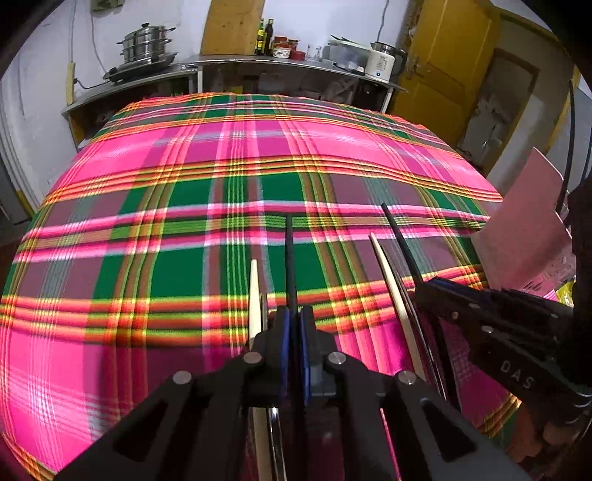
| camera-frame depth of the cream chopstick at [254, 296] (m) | 0.129 |
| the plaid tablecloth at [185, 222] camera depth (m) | 0.152 |
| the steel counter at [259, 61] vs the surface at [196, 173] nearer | surface at [196, 173] |
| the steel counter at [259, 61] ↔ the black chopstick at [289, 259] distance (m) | 1.048 |
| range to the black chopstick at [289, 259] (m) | 0.148 |
